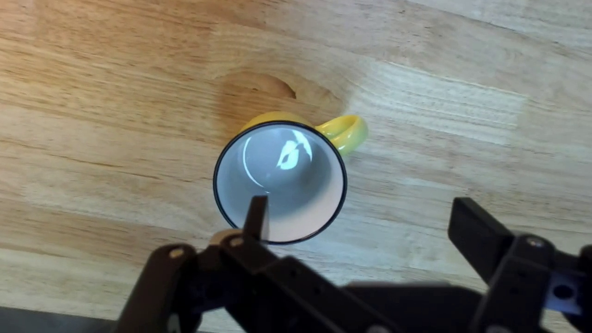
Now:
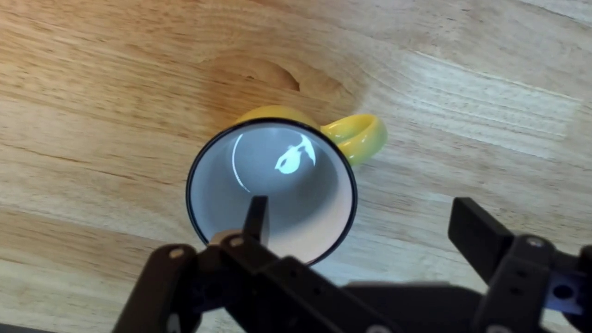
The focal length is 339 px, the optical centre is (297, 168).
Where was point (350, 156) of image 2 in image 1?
[339, 149]
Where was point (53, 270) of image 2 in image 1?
[91, 262]
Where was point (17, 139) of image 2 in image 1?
[60, 149]
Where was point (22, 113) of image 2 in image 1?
[65, 127]
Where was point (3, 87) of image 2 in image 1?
[50, 107]
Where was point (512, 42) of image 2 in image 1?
[467, 51]
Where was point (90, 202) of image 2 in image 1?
[123, 200]
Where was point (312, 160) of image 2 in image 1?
[309, 155]
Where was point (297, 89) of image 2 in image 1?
[293, 97]
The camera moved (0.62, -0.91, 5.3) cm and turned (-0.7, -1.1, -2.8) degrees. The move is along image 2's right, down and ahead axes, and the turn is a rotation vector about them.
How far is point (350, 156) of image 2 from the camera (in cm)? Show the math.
In image 1: (339, 149)
Lens distortion: small
Without the rotation = (339, 149) rotated by (0.7, 1.1, 2.8) degrees = (347, 147)
Parallax in y = 147 - 156 = -9 px, too small to triangulate
Depth by eye ~ 19.7 cm
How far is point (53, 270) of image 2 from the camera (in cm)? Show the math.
In image 1: (91, 262)
Lens distortion: small
Without the rotation = (91, 262) rotated by (0.7, 1.1, 2.8) degrees = (96, 247)
Parallax in x = 96 - 53 = 43 px
Pixels from centre = 96 - 297 = -201 px
Depth = (focal length * move right - pixels from centre * move ahead) / parallax = (339 * 0.62 - (-201) * 5.3) / 43 = (210.18 - (-1065.3)) / 43 = 1275.48 / 43 = 29.7 cm
